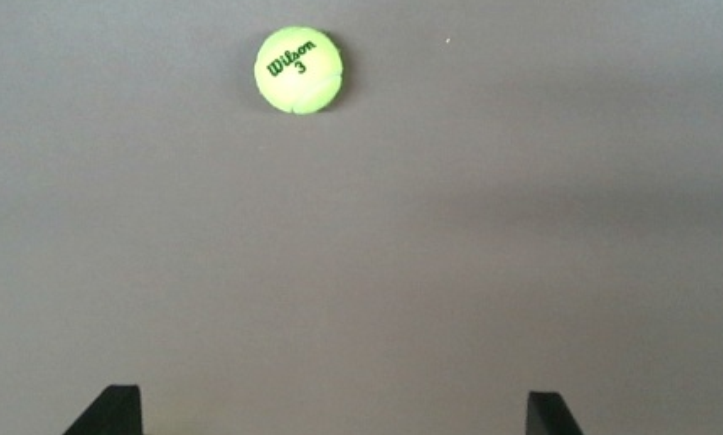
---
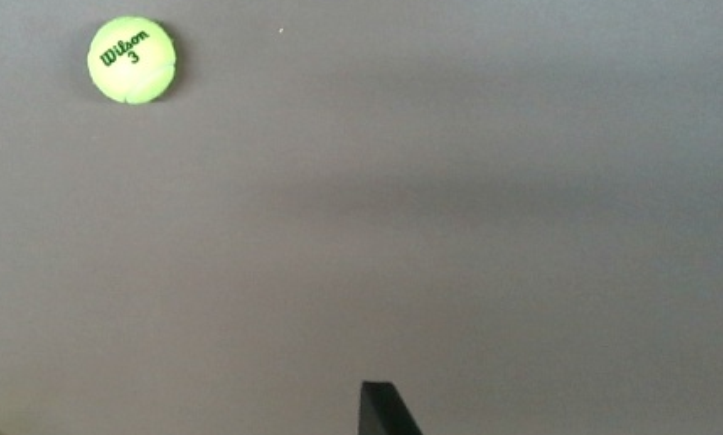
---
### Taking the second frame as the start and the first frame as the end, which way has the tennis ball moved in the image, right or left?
right

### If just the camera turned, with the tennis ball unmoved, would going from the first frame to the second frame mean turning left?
no

